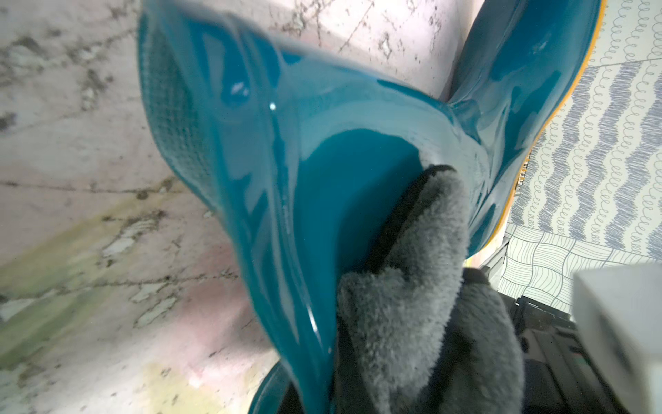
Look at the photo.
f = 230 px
What's the camera depth reading for pixel [223, 286]?
A. 15.9 centimetres
B. 11.1 centimetres
C. 5.4 centimetres
D. 7.8 centimetres
B

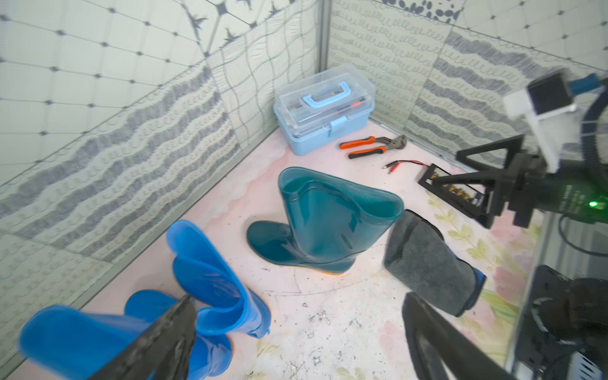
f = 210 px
What's the camera depth reading for the toolbox seen at [323, 108]?
A. 9.1 centimetres
B. 30.3 centimetres
C. 16.6 centimetres
D. 55.3 centimetres
D

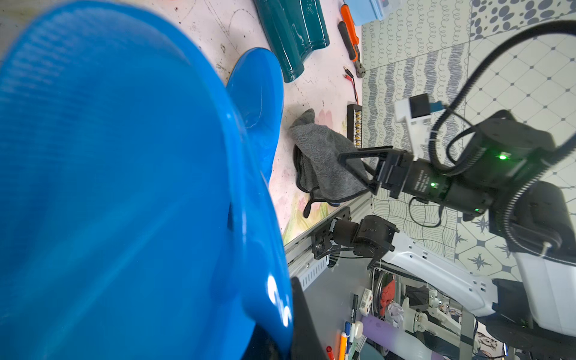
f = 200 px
What's the camera depth reading for the dark grey cloth seen at [324, 162]?
A. 225.7 centimetres
B. 65.7 centimetres
C. 35.4 centimetres
D. 121.8 centimetres
C

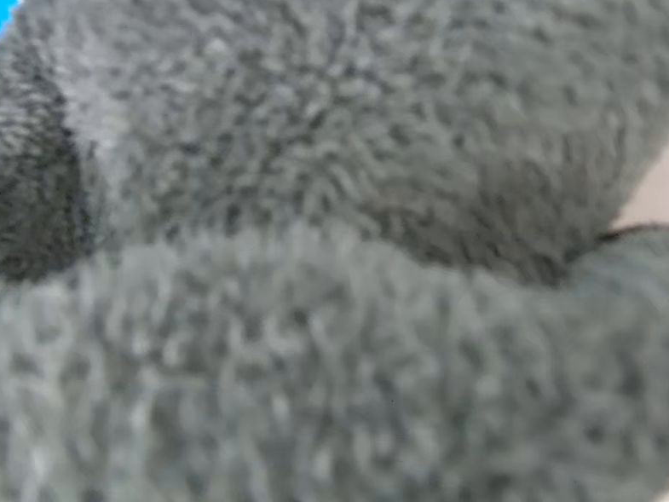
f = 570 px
What's the camera depth reading for pixel [538, 462]?
A. 6.6 centimetres
B. 3.6 centimetres
C. 1.0 centimetres
D. 1.9 centimetres
A

